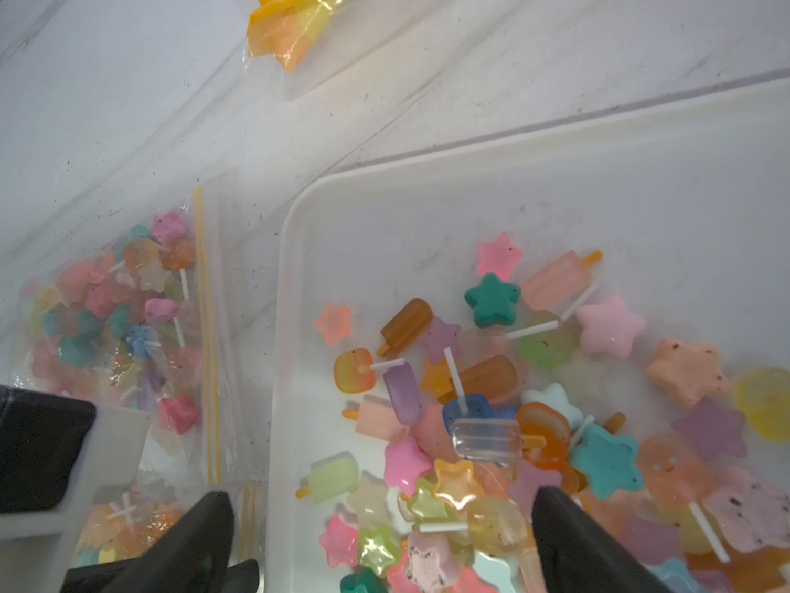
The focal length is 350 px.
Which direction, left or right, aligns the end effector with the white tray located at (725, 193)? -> Right, no doubt.
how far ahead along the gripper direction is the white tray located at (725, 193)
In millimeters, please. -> Roughly 82 mm.
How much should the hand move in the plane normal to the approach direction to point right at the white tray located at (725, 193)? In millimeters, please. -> Move the gripper 137 mm right and 63 mm up.
